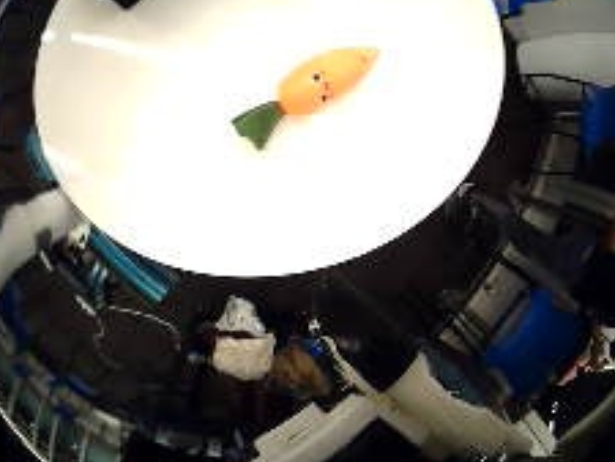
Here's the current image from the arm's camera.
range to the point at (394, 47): 23.0 cm
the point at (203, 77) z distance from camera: 21.8 cm
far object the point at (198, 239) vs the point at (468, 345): the point at (468, 345)
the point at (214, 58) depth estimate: 20.9 cm
